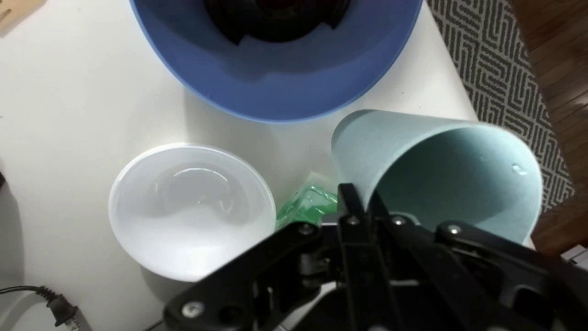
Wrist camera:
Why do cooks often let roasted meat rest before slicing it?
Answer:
So it keeps more of its juices.
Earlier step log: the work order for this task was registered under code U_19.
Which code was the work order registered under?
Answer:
The work order was registered under code U_19.
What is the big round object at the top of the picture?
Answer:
It is a blue bowl-shaped container with something dark inside.
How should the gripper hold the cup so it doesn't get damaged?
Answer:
Gently, without squeezing the rim hard.
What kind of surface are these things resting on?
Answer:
A plain white tabletop.
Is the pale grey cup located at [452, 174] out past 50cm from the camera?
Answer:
no
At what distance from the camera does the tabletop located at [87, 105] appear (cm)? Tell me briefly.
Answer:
Roughly 27.2cm.
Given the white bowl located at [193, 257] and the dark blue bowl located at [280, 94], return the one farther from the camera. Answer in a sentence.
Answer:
I think the white bowl.
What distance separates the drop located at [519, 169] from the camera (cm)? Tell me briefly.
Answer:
Depth: 15.8cm.
